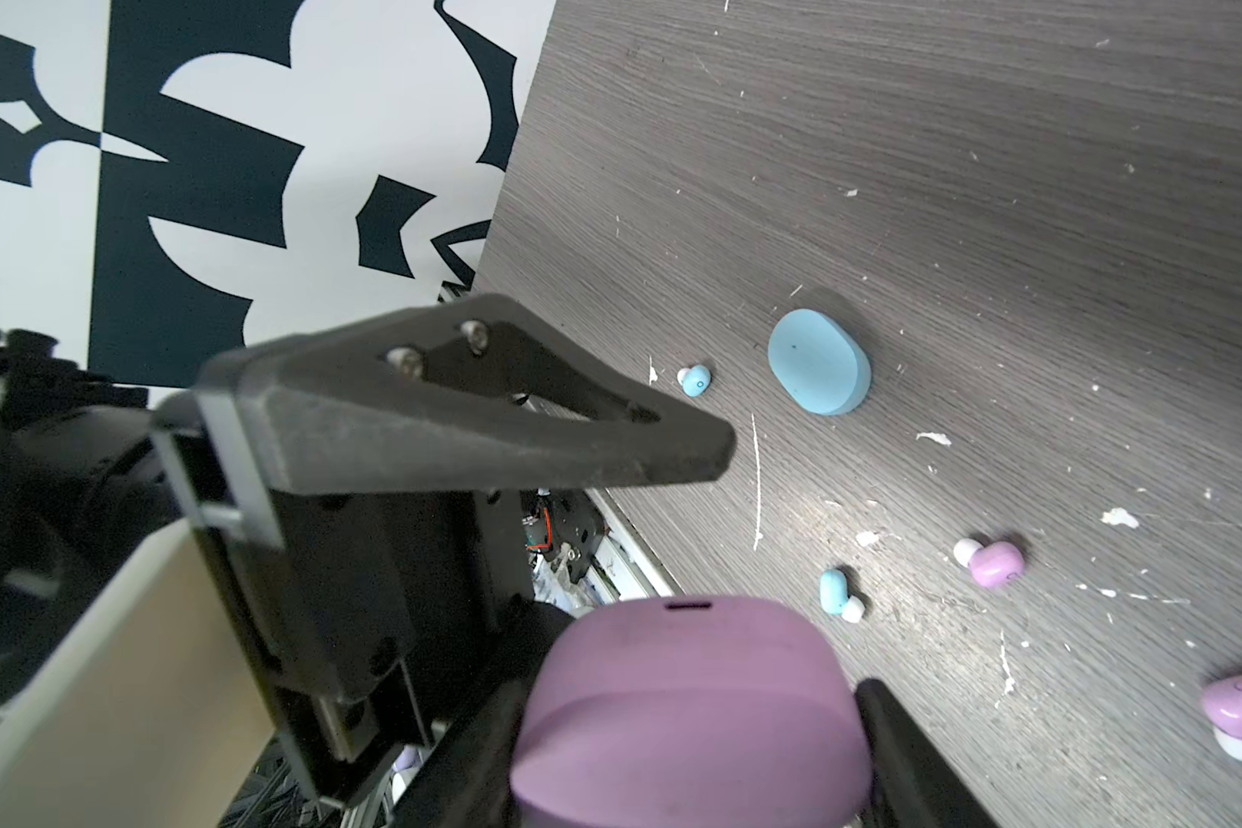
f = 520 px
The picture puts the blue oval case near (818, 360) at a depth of 0.275 meters.
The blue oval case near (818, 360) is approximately 0.043 meters in width.
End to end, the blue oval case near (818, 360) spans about 0.064 meters.
